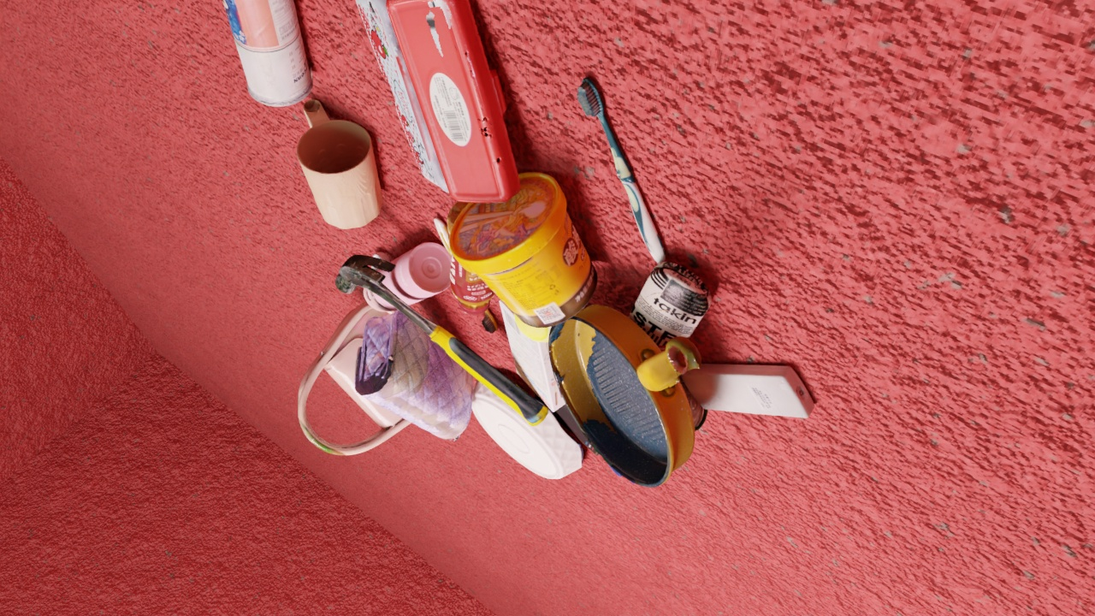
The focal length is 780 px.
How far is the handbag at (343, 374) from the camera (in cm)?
121.3
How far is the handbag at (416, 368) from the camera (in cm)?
111.0
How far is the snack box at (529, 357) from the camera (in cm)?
98.2
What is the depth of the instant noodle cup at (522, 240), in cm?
76.3
